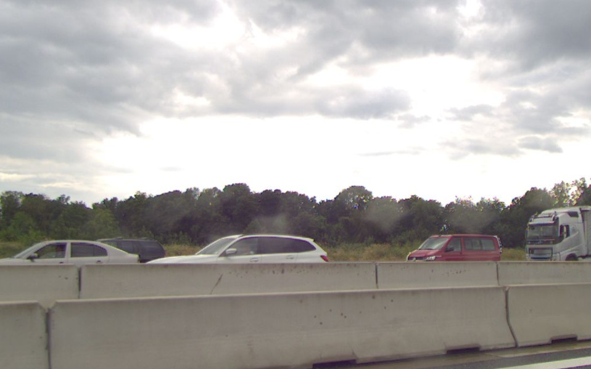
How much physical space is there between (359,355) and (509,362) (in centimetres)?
170

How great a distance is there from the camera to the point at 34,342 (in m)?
5.34

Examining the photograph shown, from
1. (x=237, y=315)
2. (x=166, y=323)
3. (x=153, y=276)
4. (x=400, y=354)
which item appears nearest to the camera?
(x=166, y=323)

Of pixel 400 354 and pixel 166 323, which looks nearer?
pixel 166 323

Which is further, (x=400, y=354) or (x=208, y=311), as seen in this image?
(x=400, y=354)

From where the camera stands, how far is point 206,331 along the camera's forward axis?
6.15m

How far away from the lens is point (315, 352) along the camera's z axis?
6.69m

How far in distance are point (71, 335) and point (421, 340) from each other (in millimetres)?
4164

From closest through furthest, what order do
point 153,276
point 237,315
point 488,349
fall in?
point 237,315
point 488,349
point 153,276

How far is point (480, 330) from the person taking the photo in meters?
8.02

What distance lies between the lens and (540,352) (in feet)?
23.8

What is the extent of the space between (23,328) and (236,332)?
6.83 feet

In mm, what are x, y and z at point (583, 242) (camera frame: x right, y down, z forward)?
(18171, 3532, 38190)

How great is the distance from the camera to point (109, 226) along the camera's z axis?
207 ft

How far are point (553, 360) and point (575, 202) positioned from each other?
1404 inches

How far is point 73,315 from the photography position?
5.51 metres

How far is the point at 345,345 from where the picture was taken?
688 cm

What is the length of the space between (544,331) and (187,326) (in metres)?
5.36

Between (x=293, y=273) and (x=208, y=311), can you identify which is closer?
(x=208, y=311)

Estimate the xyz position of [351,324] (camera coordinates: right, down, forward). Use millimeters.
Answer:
(665, 1586, 7055)

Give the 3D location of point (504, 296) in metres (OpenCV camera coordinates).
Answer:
(2.94, 1.51, 8.47)

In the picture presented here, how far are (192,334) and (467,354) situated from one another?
3.73 metres

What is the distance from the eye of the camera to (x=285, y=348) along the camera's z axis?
21.5 feet
